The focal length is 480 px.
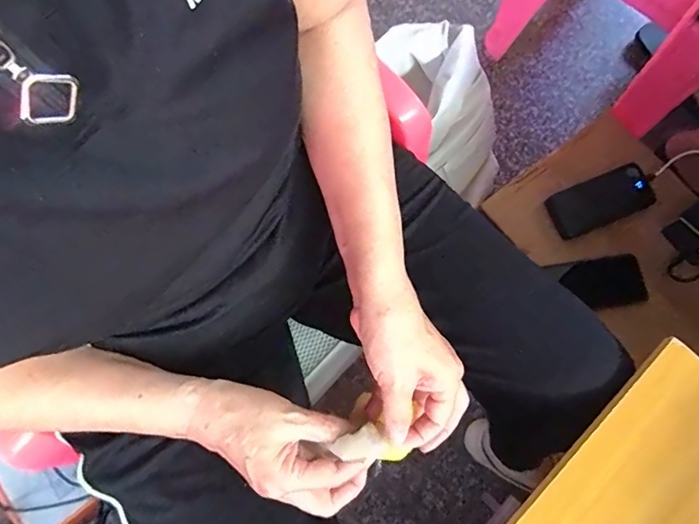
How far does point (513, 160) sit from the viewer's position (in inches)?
37.39

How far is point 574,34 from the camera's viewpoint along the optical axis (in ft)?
3.402

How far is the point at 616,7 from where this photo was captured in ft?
3.286

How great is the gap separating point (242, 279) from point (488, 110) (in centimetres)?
61.1

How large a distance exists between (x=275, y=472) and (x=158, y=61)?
0.258 m

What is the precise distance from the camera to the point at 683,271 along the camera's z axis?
68.9 cm

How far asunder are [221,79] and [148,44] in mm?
37

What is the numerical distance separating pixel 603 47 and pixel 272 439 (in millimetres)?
1082

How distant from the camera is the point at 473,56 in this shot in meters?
0.785

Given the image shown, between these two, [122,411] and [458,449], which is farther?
[458,449]

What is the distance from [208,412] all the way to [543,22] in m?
1.114

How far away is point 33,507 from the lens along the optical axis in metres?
0.636

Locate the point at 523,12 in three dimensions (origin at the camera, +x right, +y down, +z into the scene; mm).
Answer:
(335, -479, 896)

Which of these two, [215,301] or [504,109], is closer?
[215,301]

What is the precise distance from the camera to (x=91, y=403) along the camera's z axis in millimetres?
336

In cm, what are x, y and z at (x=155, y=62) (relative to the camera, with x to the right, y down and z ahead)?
(-7.8, -8.1, 19.9)

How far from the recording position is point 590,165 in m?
0.738

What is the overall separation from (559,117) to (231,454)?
3.061 ft

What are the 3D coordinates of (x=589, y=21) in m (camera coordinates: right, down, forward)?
(0.534, -0.534, 1.027)

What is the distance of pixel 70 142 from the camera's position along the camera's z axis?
19.8 centimetres

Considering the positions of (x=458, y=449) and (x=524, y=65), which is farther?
(x=524, y=65)

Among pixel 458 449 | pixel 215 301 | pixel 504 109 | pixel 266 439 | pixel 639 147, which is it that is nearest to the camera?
pixel 266 439

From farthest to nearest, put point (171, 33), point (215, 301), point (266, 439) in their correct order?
1. point (215, 301)
2. point (266, 439)
3. point (171, 33)
